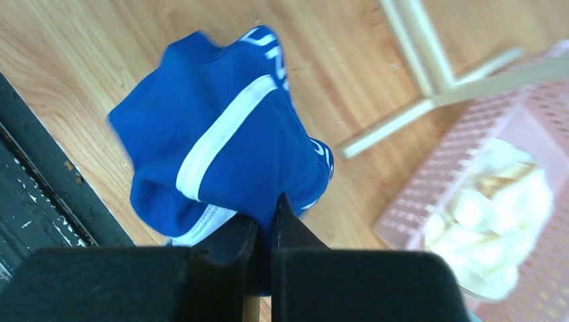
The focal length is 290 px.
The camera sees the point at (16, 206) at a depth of 26.5 cm.
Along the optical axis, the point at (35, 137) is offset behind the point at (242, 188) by 16.4 cm.
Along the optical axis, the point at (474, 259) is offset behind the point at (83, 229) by 4.5 cm.
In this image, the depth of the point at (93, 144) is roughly 27.9 cm.
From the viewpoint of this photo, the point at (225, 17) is 30.4 cm away.
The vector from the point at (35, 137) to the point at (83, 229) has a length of 9.9 cm.
